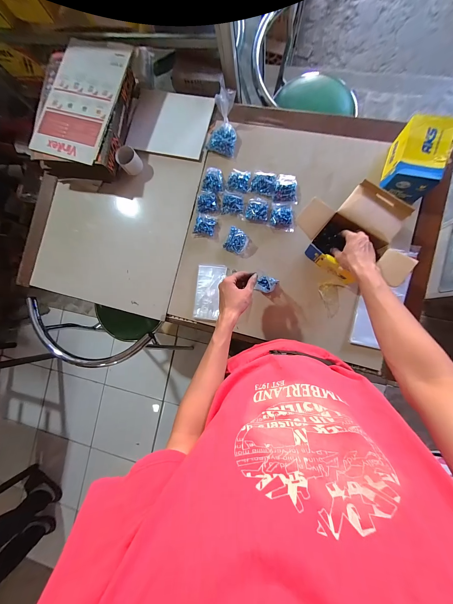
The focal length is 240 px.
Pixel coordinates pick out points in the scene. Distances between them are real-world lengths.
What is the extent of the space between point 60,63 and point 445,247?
164.3 centimetres

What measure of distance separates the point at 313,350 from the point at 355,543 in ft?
1.119

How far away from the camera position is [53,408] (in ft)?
5.417

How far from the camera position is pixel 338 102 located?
0.967 m

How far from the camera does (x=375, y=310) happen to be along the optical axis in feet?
1.408

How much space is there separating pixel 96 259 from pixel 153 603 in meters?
0.777

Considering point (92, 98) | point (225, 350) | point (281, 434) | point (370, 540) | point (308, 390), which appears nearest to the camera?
point (370, 540)

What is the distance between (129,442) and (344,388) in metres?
1.654

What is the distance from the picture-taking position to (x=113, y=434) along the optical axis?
158.2 centimetres

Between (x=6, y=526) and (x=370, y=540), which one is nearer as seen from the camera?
(x=370, y=540)

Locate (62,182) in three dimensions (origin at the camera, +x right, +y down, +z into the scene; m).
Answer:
(-0.529, -0.385, 0.773)

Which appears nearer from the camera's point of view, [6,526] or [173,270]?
[173,270]

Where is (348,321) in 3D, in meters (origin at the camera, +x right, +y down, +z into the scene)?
(0.325, 0.051, 0.637)

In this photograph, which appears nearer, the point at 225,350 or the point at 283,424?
the point at 283,424

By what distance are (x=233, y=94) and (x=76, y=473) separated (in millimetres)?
2102

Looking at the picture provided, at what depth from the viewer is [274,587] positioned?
13.9 centimetres

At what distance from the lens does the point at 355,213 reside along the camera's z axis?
1.816 feet

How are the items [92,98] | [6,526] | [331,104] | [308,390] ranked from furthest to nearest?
[6,526], [331,104], [92,98], [308,390]

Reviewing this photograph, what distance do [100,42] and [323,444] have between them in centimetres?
107.2

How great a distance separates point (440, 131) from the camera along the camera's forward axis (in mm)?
537

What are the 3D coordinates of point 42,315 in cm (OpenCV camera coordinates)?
(-121.0, 8.5, 158.3)

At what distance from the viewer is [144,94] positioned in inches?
29.67

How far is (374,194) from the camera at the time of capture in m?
0.555
